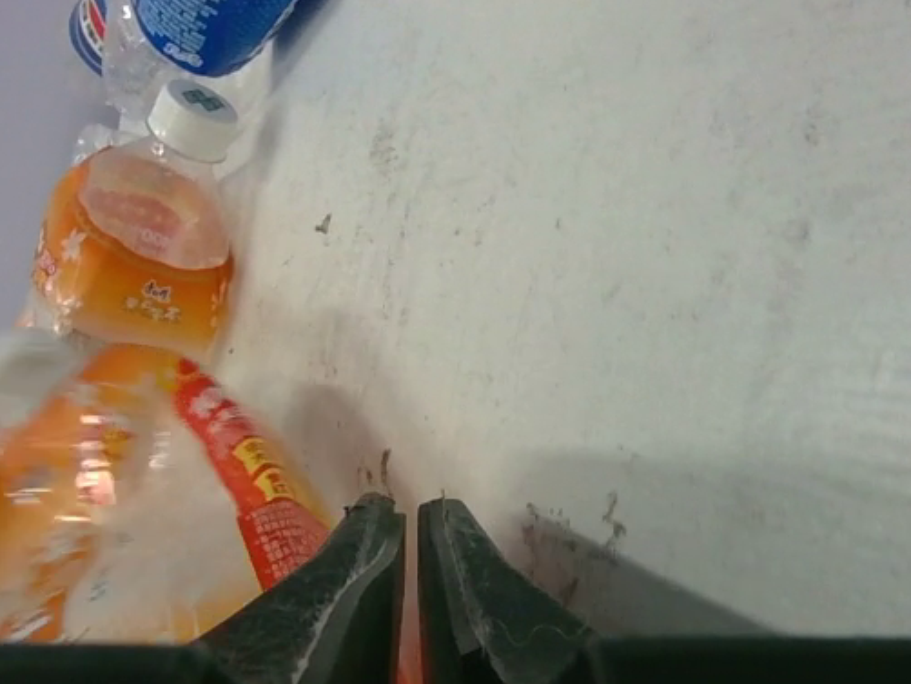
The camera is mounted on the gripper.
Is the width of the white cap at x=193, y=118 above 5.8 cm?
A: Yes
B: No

B

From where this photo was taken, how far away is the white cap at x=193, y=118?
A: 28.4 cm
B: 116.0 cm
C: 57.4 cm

A

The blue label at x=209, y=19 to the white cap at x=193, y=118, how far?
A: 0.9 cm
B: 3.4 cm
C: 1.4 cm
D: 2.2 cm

B

